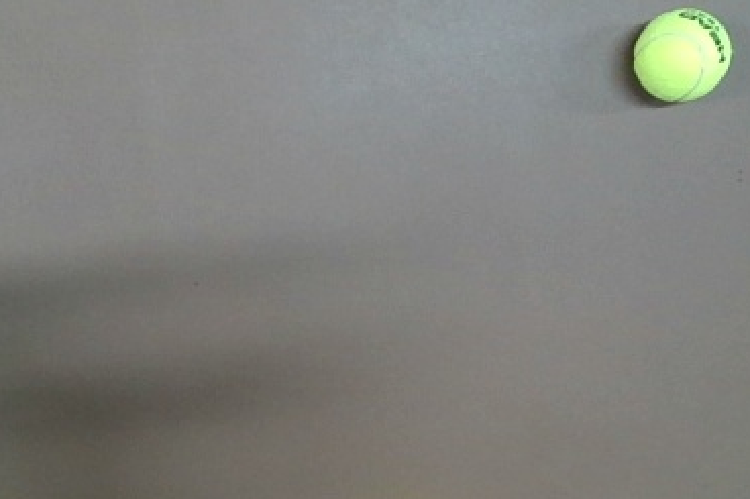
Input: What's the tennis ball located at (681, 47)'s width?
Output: 2.6 in.
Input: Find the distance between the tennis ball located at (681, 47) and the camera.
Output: 22.3 in.
